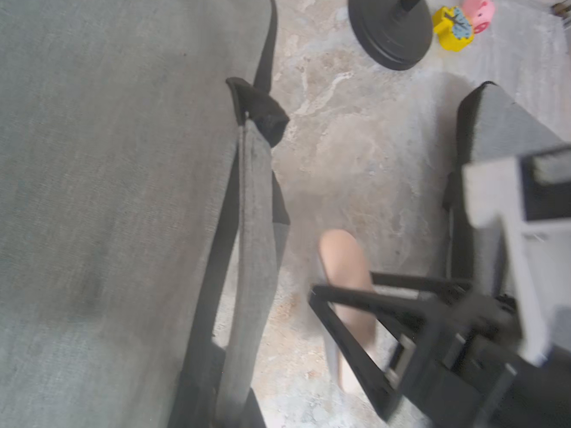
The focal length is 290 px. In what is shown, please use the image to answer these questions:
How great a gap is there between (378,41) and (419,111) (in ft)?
0.307

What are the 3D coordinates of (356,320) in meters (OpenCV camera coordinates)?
(0.050, 0.076, 0.228)

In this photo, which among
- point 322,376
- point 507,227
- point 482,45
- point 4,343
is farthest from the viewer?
point 482,45

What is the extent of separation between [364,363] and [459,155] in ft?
0.824

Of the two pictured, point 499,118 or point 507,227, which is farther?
point 499,118

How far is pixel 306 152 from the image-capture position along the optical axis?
0.986 feet

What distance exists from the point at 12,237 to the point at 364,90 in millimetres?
351

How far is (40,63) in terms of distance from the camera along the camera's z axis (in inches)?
5.85

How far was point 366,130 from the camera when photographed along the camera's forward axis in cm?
34.5

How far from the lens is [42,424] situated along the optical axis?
0.120 metres

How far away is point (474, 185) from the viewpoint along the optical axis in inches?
7.54

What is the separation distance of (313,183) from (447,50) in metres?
0.288

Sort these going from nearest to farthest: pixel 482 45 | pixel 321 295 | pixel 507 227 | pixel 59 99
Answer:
pixel 59 99 < pixel 507 227 < pixel 321 295 < pixel 482 45

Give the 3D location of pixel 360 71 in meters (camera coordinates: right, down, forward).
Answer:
(0.080, -0.151, 0.357)

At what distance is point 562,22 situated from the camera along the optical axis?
61.1 centimetres

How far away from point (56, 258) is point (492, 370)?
23.0 cm

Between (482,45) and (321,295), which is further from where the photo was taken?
(482,45)

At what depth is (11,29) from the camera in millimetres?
145

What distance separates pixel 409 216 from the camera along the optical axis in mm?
348

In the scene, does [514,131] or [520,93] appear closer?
[514,131]

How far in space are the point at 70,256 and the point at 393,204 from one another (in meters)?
0.308

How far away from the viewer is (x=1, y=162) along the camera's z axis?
0.131 m

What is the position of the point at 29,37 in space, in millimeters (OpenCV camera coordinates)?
(-152, -99, 148)
